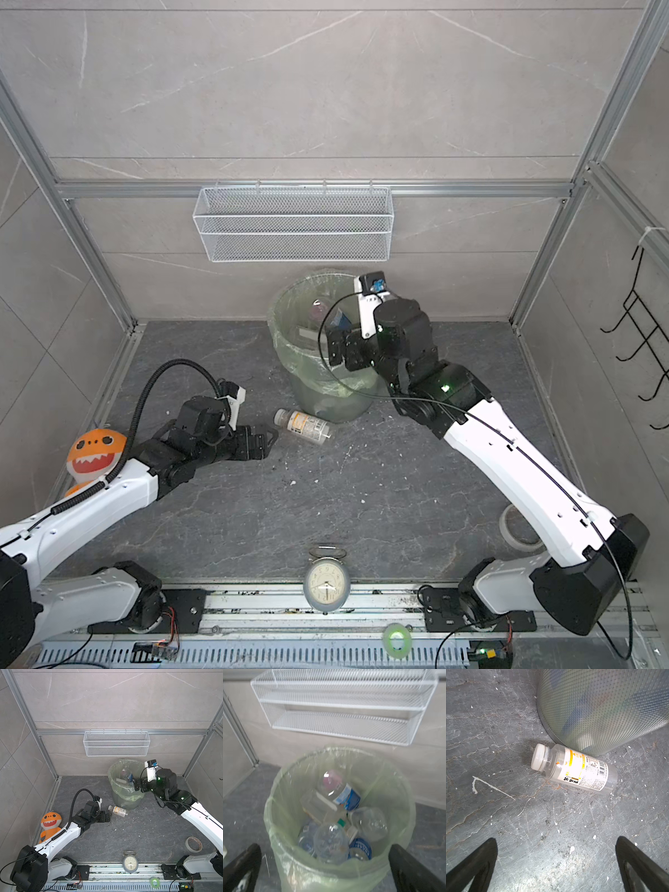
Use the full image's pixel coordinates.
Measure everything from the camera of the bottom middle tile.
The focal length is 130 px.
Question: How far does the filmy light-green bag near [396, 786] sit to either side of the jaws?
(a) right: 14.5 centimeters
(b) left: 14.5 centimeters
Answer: a

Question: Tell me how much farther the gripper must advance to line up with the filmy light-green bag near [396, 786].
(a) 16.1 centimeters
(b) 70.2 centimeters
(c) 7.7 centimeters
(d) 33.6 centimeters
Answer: a

